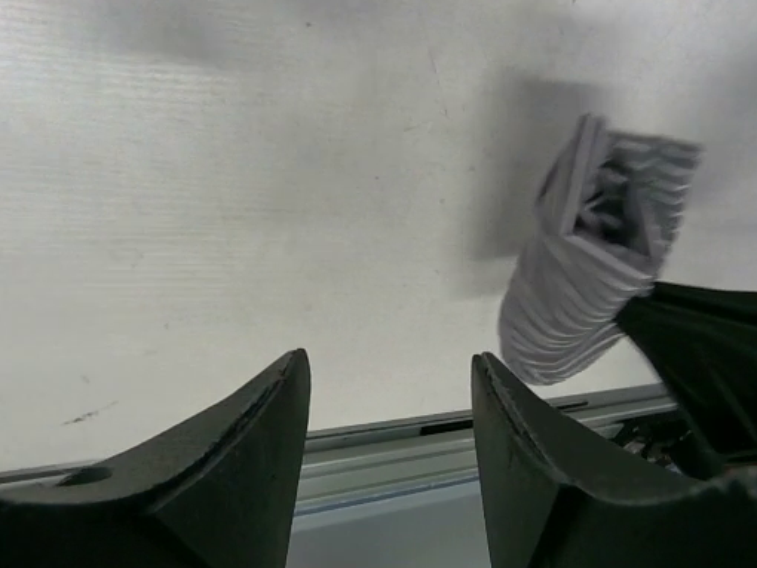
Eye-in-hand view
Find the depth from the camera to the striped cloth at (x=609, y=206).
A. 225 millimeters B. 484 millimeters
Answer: A
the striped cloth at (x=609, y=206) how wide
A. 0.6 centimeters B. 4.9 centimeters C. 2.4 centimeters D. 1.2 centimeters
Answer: B
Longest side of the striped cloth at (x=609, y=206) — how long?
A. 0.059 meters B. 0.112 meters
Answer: B
